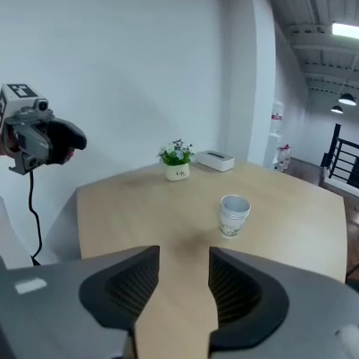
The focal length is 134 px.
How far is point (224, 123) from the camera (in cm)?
118.6
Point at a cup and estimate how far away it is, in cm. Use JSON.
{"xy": [235, 215], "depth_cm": 31.1}
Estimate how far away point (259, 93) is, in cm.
96.3
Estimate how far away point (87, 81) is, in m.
0.484
